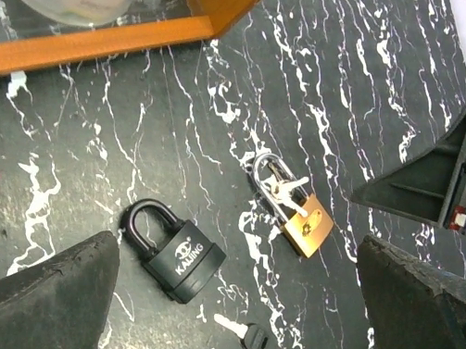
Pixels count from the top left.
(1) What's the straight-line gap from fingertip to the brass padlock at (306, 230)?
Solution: Approx. 282 mm.
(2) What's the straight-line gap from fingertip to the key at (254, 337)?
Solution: Approx. 259 mm.
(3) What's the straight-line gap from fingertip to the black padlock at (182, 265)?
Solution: Approx. 189 mm.
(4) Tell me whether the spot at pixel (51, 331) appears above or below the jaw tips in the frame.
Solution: Below.
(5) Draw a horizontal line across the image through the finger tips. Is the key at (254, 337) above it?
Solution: No.
